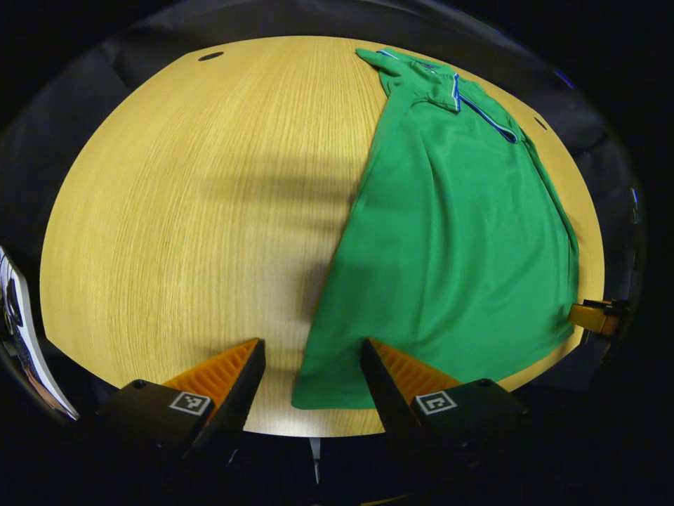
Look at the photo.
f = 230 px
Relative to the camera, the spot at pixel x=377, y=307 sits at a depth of 12.6 cm.
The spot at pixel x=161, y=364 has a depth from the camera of 10.1 cm.
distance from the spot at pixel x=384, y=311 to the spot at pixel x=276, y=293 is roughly 6.4 cm
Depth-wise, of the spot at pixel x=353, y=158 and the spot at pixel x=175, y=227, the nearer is the spot at pixel x=175, y=227.
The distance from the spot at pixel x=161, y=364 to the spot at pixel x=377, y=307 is 15.5 cm.
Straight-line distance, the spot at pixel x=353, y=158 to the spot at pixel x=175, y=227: 13.0 cm.
